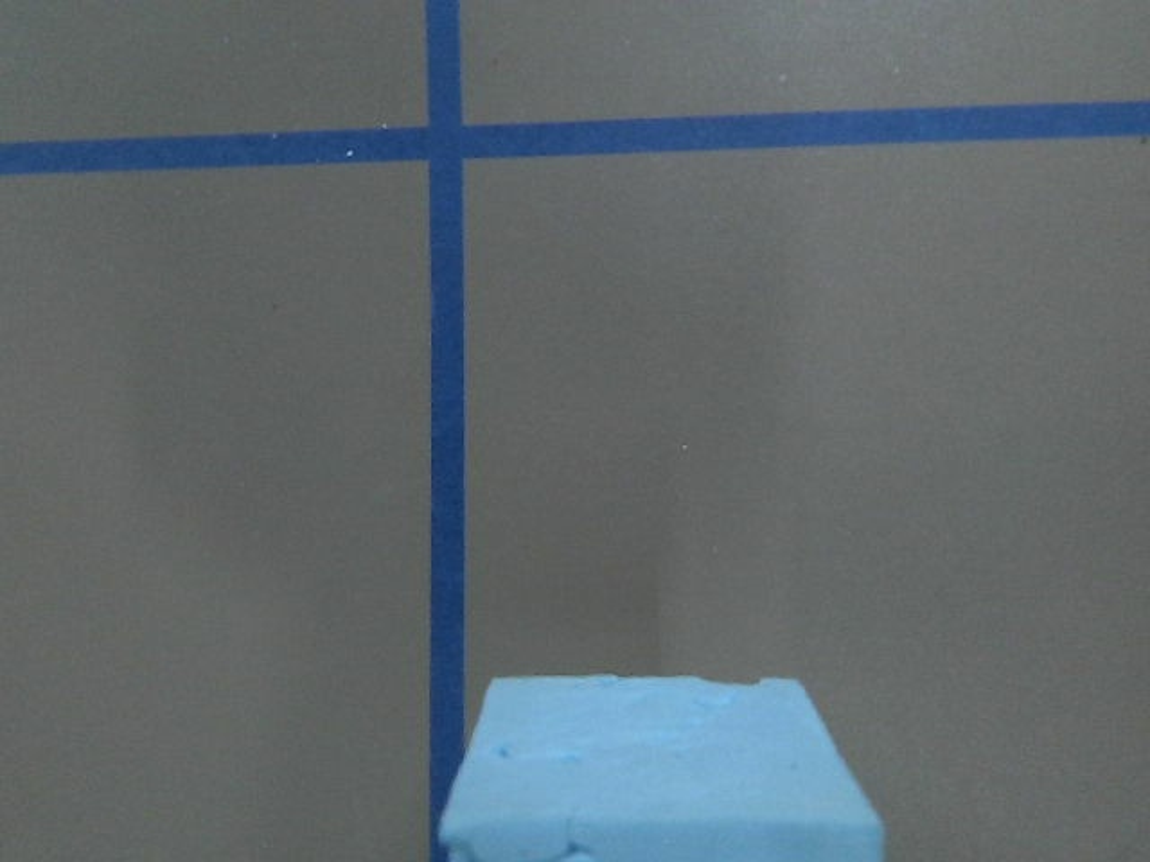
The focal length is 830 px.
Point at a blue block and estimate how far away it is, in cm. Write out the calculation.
Position in the image: (584, 767)
Endpoints: (460, 769), (847, 769)
Size in the image = 847 - 460 = 387 px
Real size ~ 5.9 cm
Distance from the camera = focal length * real size / size in the image = 830 * 5.9 / 387 = 12.7 cm
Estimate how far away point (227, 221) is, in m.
0.246
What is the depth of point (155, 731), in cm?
24.4
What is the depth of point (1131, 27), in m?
0.233
